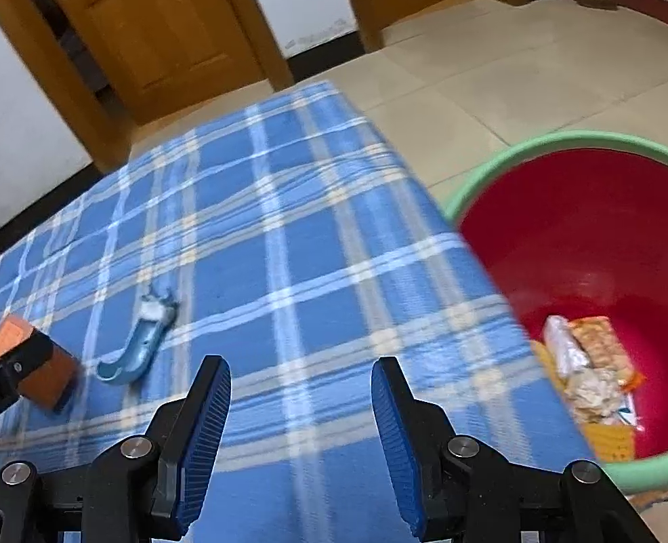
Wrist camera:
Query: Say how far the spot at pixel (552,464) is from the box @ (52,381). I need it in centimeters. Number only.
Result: 27.8
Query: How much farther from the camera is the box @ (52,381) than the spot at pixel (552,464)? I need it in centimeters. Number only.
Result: 8.0
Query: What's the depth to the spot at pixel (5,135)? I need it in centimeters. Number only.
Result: 138.3
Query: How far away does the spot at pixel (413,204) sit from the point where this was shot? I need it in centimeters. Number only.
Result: 25.0
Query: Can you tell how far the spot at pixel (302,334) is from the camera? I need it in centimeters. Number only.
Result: 21.6
